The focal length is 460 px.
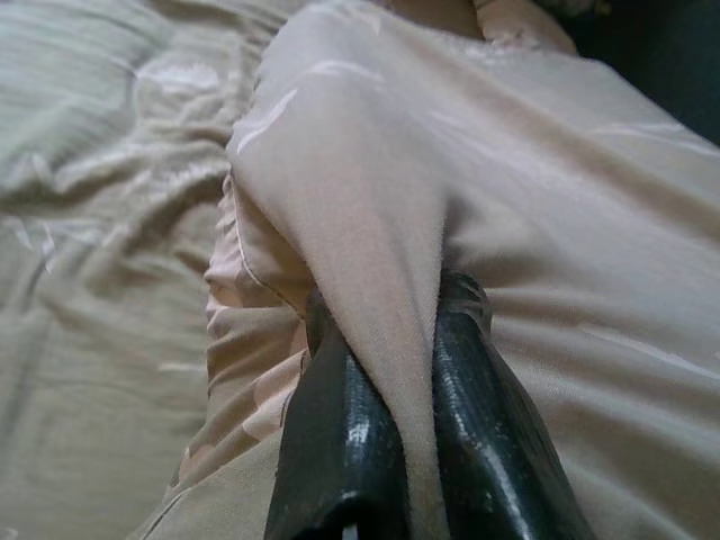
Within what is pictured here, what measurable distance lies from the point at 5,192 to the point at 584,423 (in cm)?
38.5

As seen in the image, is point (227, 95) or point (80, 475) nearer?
point (80, 475)

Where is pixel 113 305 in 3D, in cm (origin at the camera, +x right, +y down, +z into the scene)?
(-16.9, 2.4, 30.4)

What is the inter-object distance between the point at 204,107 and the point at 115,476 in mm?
339

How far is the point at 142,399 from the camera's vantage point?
0.277 meters

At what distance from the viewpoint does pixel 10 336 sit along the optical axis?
273 millimetres

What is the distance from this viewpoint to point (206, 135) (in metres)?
0.420

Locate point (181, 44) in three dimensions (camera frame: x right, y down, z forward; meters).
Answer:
(-0.200, -0.247, 0.495)

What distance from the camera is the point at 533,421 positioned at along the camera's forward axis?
0.057 metres

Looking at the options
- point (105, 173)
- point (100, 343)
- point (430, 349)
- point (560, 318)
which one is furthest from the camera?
point (105, 173)

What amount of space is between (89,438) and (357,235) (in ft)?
0.842

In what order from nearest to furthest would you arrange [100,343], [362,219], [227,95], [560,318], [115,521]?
[362,219], [560,318], [115,521], [100,343], [227,95]

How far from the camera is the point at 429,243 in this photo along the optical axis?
8.1 centimetres

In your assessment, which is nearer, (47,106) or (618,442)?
(618,442)

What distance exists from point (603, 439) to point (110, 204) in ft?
1.178

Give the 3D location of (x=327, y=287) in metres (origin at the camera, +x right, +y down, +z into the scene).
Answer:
(-0.006, 0.003, 0.075)

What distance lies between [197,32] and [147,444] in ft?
1.484

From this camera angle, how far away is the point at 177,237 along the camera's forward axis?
34.7 centimetres

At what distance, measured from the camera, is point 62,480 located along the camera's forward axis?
0.242 m

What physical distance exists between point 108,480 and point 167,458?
3.1 centimetres

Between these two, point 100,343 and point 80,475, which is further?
point 100,343

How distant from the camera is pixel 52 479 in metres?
0.241

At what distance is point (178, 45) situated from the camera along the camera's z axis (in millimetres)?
492
